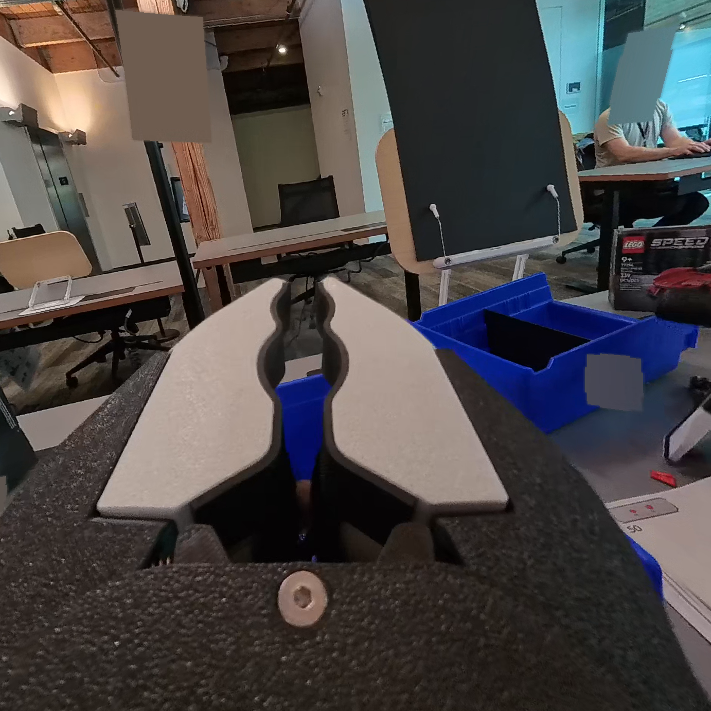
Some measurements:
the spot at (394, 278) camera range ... 3.91 meters.
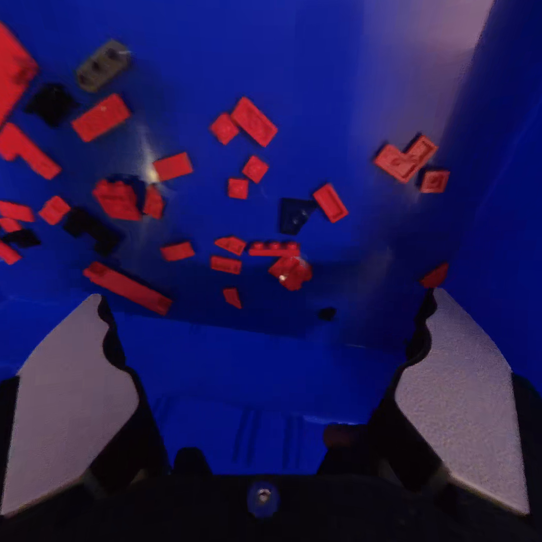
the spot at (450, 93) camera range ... 0.10 meters.
